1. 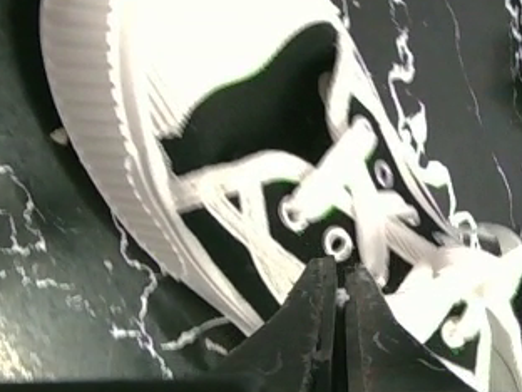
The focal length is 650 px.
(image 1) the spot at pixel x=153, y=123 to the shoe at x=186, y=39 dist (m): 0.023
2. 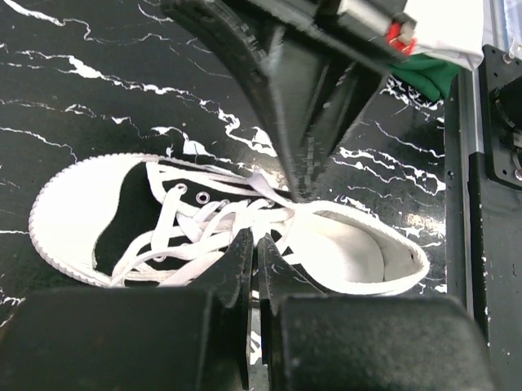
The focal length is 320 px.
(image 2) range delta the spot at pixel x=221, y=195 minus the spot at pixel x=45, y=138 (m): -0.031
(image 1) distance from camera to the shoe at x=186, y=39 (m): 0.167
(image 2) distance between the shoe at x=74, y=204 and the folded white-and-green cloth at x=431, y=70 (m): 0.368
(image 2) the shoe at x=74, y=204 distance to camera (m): 0.190
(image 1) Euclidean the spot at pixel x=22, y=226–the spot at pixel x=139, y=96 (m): 0.051
